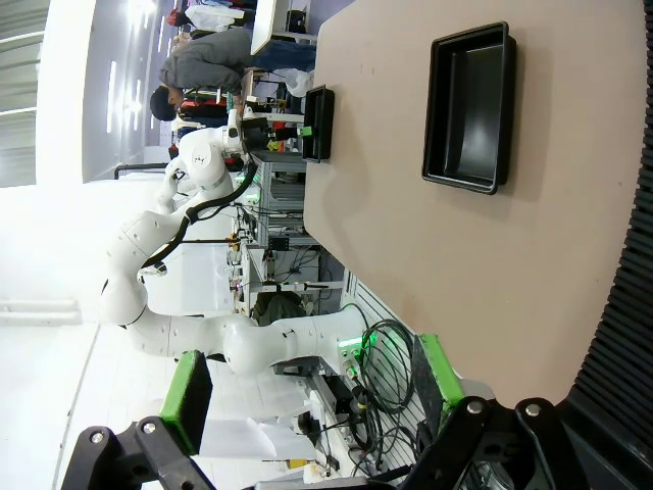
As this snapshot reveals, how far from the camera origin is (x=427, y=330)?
517mm

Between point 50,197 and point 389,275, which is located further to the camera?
point 50,197

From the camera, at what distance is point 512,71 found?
0.322m

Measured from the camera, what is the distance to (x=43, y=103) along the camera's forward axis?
295.7 cm

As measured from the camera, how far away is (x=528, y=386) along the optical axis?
33.4cm

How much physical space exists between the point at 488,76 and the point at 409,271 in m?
0.309

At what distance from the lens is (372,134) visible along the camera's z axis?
0.657 meters

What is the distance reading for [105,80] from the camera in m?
3.832

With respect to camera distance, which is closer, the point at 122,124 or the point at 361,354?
the point at 361,354

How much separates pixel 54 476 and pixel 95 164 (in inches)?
139.38

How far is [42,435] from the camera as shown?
2184mm

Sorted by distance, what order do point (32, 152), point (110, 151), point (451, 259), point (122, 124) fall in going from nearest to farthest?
point (451, 259)
point (32, 152)
point (110, 151)
point (122, 124)

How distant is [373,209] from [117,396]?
344.6cm

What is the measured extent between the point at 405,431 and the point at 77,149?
4.181 meters

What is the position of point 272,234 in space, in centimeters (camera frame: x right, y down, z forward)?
(-42.9, -14.8, 286.6)

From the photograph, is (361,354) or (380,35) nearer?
(380,35)

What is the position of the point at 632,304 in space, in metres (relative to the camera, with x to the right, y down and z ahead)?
(0.231, 0.039, 0.211)

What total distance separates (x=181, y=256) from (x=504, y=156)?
2.798 meters

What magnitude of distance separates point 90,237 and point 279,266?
7.520ft

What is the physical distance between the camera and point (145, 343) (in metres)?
0.839

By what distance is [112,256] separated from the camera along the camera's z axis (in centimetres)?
80.0

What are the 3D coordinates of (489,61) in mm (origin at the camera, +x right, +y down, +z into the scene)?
(189, -224, 364)

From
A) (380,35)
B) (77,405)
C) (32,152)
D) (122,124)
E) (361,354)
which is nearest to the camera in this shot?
(380,35)
